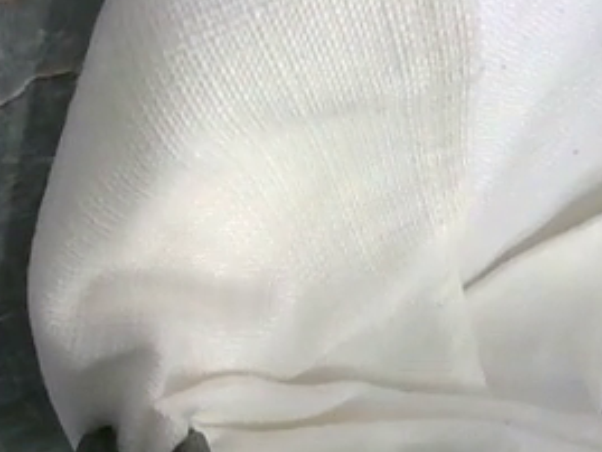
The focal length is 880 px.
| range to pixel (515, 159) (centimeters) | 19.9 |
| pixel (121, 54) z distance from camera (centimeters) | 11.4 |
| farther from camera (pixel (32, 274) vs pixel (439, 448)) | pixel (439, 448) |
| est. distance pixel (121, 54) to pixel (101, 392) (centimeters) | 5.2 |
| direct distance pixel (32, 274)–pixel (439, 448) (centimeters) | 12.6 |
